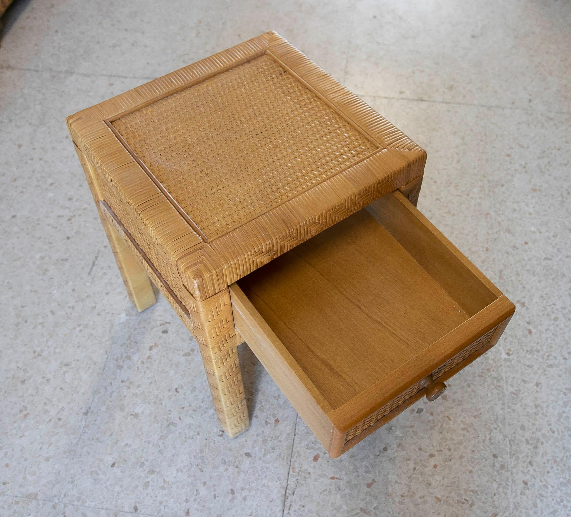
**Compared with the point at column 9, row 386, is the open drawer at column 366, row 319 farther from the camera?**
no

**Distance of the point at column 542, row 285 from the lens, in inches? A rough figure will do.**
About 59in.

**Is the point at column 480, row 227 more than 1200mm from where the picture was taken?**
yes

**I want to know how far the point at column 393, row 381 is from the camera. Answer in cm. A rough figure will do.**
Somewhere near 98cm.

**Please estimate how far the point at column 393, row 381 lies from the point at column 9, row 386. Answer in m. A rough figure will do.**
Around 0.69m, point to point.

